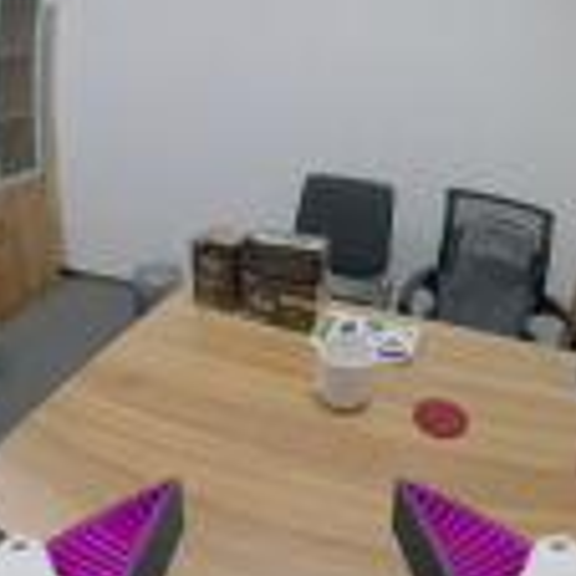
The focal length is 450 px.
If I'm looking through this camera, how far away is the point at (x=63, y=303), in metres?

2.39

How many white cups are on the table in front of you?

One white cup.

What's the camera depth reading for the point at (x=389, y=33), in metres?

1.61

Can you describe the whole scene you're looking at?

I'm looking over a light wooden table holding a white cup, a red disc, some dark boxes and a white sheet with green and blue markings. Behind the table are dark office chairs against a pale wall, with a bin on the floor and a wooden cabinet with glass panes off to the left. The magenta fingers of a gripper show at the bottom of the view.

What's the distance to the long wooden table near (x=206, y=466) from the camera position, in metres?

0.53

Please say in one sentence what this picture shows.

A gripper with magenta fingers faces a wooden table in an office-like room, with a white cup, a red disc and dark boxes on it.

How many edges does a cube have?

Twelve edges.

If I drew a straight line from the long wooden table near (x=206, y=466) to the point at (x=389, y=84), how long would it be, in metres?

1.69

